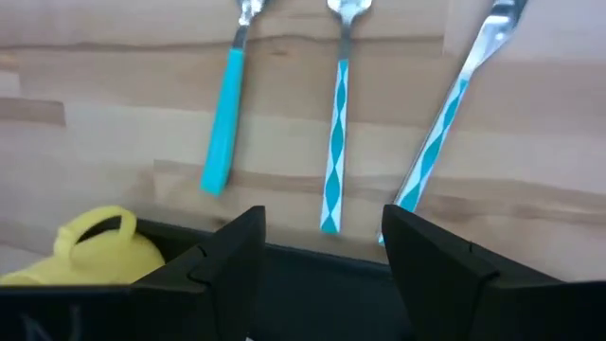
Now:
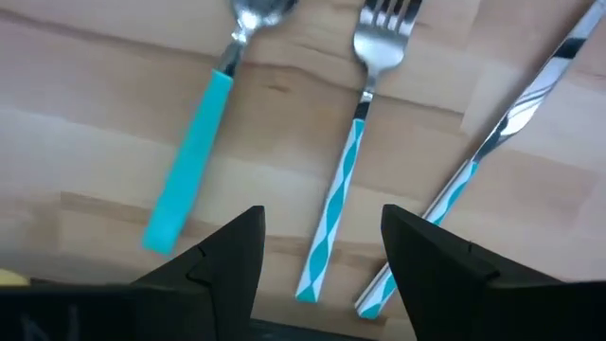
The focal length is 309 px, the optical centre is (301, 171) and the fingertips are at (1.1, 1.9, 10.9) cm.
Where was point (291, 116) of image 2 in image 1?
[292, 73]
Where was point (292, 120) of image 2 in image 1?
[293, 76]
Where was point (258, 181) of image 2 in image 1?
[277, 131]
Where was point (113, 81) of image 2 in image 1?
[174, 75]
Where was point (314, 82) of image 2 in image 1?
[305, 42]
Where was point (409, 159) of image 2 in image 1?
[398, 89]
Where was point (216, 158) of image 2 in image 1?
[246, 116]
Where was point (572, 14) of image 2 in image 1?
out of view
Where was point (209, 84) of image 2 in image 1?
[228, 61]
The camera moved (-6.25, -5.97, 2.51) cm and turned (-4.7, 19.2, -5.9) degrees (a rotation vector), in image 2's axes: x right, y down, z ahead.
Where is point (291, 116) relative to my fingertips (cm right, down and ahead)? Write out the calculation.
Match in image 1: (292, 73)
Lens distortion: small
With the camera's turn undone = (292, 73) rotated by (4.7, -19.2, 5.9) degrees = (194, 31)
Shift in x = 194 − 291 = -97 px
Pixels from centre = 194 − 301 = -107 px
Depth = (focal length × move right − pixels from centre × move ahead) / shift = (309 × (-6.25) − (-107) × 2.51) / (-97) = (-1931.25 − (-268.57)) / (-97) = -1662.68 / (-97) = 17.1 cm
Right of the camera = (x − centre x) × depth / focal length = (291 − 301) × 17.1 / 309 = -0.6 cm
Down from the camera = (y − centre y) × depth / focal length = (116 − 171) × 17.1 / 309 = -3.0 cm
From the fingertips = (right, down, depth) − fingertips = (-0.6, -3.0, 17.1) − (1.1, 1.9, 10.9) = (-1.7, -4.9, 6.2) cm
Between the fingers? no
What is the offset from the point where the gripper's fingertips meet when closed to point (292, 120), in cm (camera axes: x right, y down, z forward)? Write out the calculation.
Match in image 1: (293, 76)
Lens distortion: small
With the camera's turn undone = (293, 76) rotated by (4.7, -19.2, 5.9) degrees = (195, 34)
Shift in x = 195 − 292 = -97 px
Pixels from centre = 195 − 301 = -106 px
Depth = (focal length × move right − pixels from centre × move ahead) / shift = (309 × (-6.25) − (-106) × 2.51) / (-97) = (-1931.25 − (-266.06)) / (-97) = -1665.19 / (-97) = 17.2 cm
Right of the camera = (x − centre x) × depth / focal length = (292 − 301) × 17.2 / 309 = -0.5 cm
Down from the camera = (y − centre y) × depth / focal length = (120 − 171) × 17.2 / 309 = -2.8 cm
From the fingertips = (right, down, depth) − fingertips = (-0.5, -2.8, 17.2) − (1.1, 1.9, 10.9) = (-1.6, -4.7, 6.3) cm
Between the fingers? no
